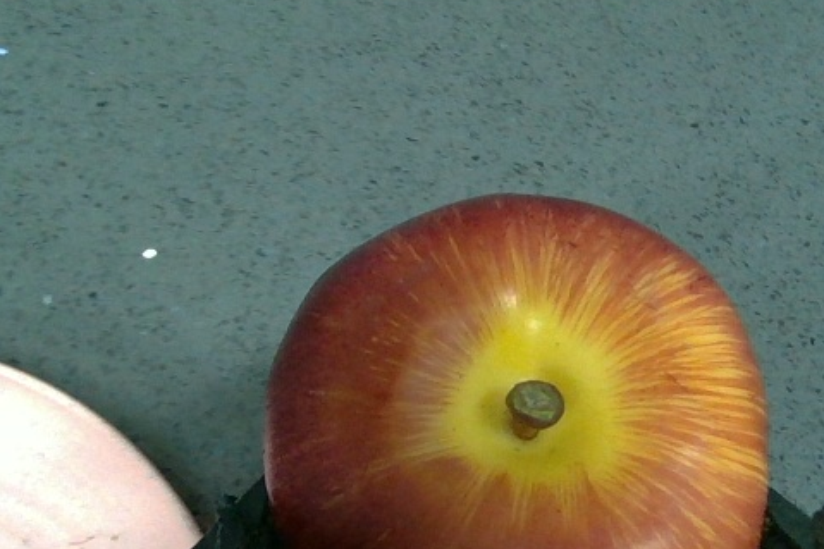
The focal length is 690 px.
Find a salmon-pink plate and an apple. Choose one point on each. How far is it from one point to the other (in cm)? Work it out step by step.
Salmon-pink plate: pixel (35, 525), depth ≈ 18.3 cm
Apple: pixel (516, 453), depth ≈ 8.1 cm
Offset in the image plane ≈ 12.1 cm
Depth offset = 18.3 - 8.1 = 10.2 cm
Distance = √(offset in the image plane² + depth offset²) = √(12.1² + 10.2²) = 15.8 cm
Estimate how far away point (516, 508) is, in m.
0.078
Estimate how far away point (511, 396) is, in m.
0.080
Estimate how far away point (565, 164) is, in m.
0.263
